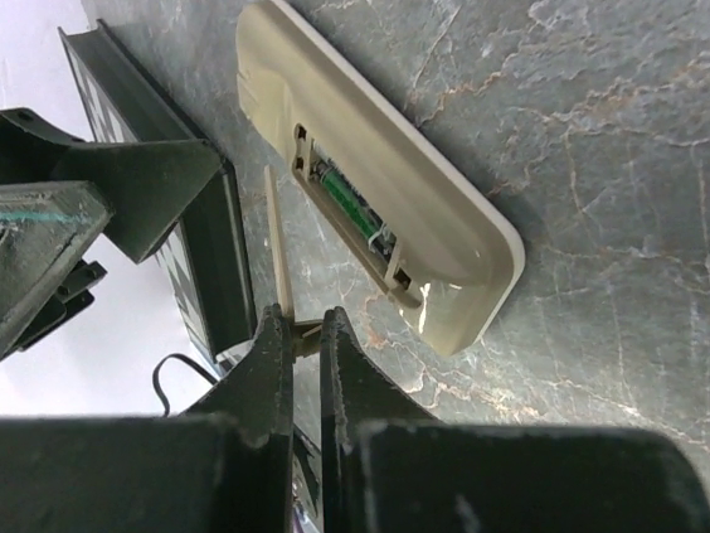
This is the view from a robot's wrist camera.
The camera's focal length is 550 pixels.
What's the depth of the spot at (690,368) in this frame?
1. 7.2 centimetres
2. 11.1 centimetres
2. 11.1 centimetres
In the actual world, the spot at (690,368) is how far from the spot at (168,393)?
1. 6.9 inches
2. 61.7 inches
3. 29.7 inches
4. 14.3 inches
3. 29.7 inches
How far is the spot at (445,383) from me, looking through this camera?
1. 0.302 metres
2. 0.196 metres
2. 0.196 metres
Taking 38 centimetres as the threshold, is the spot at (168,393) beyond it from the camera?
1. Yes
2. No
1. Yes
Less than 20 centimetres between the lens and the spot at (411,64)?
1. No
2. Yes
2. Yes
